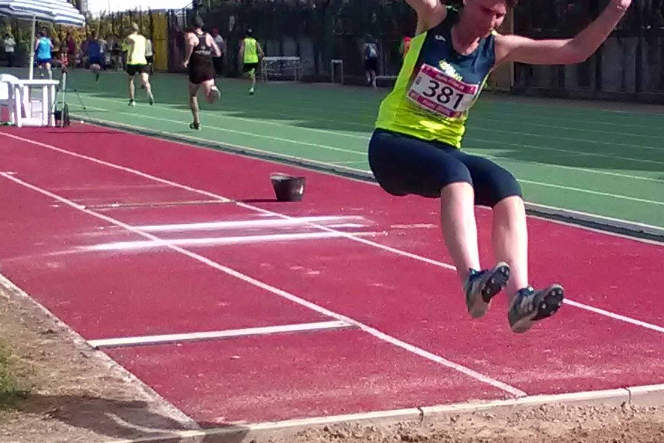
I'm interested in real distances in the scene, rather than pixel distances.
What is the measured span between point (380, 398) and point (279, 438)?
77 cm

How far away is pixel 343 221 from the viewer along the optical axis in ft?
40.7

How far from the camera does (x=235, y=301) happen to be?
882 centimetres

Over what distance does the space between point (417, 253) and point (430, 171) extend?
16.3 feet

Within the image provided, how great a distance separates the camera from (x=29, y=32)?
56.1 m

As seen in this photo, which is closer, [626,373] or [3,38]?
[626,373]

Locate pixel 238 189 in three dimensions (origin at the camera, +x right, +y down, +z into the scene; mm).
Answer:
(-1019, -355, 15071)

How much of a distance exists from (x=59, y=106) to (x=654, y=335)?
1882 centimetres

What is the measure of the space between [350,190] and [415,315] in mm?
6488

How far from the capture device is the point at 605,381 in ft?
22.5

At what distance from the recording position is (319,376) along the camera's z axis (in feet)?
22.8

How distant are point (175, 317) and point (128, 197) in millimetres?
6226

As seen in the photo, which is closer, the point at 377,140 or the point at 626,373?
the point at 377,140

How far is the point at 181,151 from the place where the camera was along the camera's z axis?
64.6ft

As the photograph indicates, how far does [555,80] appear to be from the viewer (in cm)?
3269

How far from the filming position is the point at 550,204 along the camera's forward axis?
13.9m

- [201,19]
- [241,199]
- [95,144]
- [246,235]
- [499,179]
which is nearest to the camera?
[499,179]

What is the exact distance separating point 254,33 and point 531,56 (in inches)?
1632

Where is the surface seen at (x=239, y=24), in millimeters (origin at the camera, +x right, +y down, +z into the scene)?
(-3272, -6929, 48338)

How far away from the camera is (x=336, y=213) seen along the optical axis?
511 inches

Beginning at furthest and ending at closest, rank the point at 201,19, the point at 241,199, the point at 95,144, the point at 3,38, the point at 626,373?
the point at 3,38 → the point at 201,19 → the point at 95,144 → the point at 241,199 → the point at 626,373

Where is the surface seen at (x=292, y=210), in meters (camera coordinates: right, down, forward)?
(-0.38, -0.10, 13.14)
